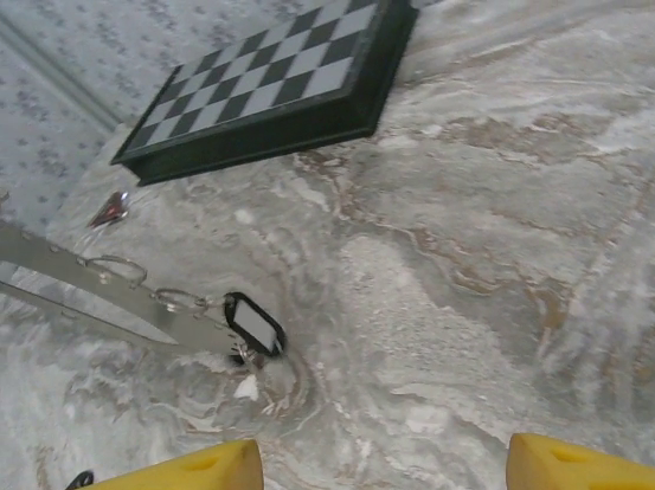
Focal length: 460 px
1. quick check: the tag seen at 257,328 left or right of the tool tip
Left.
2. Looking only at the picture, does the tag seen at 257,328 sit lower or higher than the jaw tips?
Higher.
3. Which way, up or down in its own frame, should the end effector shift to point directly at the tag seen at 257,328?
Down.
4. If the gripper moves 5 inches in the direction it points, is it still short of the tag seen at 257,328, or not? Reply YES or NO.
YES.
